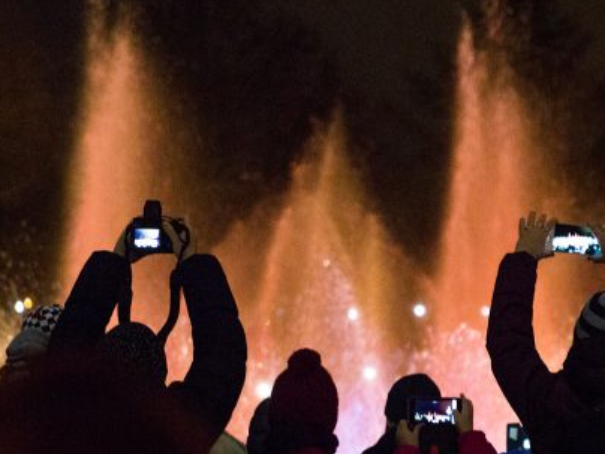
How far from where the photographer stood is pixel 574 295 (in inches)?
1721

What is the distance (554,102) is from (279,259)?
25.1 meters

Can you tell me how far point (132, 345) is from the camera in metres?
4.67

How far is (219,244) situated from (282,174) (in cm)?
561

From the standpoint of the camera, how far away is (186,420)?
1500 mm

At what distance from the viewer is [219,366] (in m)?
3.86

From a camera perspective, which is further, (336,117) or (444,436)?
(336,117)

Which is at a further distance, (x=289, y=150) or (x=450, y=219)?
(x=289, y=150)

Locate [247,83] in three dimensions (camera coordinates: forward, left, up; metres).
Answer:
(49.79, 1.92, 5.07)

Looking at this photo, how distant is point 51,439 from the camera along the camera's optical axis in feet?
4.70

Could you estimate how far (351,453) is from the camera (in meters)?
20.4

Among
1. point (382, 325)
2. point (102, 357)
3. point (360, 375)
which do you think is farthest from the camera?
point (382, 325)

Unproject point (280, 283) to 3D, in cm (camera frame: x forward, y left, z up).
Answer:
(3340, 51, -136)

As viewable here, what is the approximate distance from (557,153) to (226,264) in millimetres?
20604

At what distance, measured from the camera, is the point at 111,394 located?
147cm

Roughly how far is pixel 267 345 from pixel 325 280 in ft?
14.7

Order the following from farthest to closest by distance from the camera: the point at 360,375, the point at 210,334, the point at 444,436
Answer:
1. the point at 360,375
2. the point at 444,436
3. the point at 210,334

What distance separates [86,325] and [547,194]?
161 feet

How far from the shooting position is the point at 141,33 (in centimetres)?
4880

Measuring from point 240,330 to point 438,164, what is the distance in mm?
54446

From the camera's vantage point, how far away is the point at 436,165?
190ft

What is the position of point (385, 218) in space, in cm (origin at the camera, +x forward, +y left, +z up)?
(5538, -330, 35)

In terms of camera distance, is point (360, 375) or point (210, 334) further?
point (360, 375)
